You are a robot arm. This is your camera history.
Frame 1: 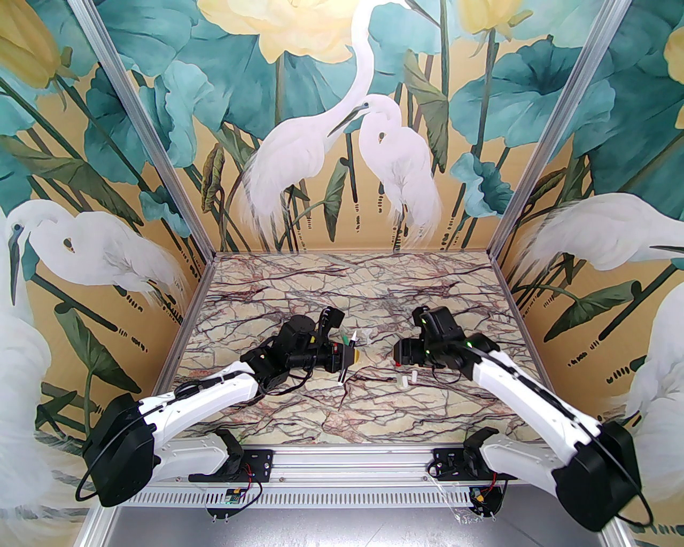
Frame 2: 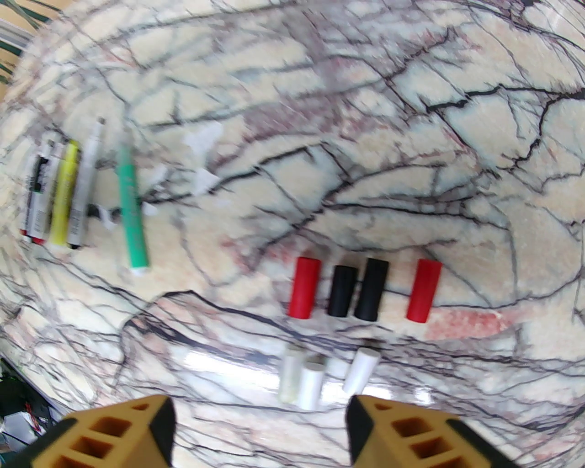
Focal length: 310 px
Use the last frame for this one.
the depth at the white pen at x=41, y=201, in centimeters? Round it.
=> roughly 29 cm
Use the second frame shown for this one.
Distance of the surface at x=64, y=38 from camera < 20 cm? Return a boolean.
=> false
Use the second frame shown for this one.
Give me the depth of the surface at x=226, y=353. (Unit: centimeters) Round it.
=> roughly 22 cm
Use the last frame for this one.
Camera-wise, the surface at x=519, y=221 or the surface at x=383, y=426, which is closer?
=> the surface at x=383, y=426
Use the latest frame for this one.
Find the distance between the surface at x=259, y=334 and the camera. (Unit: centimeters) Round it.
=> roughly 21 cm
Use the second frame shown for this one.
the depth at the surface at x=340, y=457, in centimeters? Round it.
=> roughly 18 cm
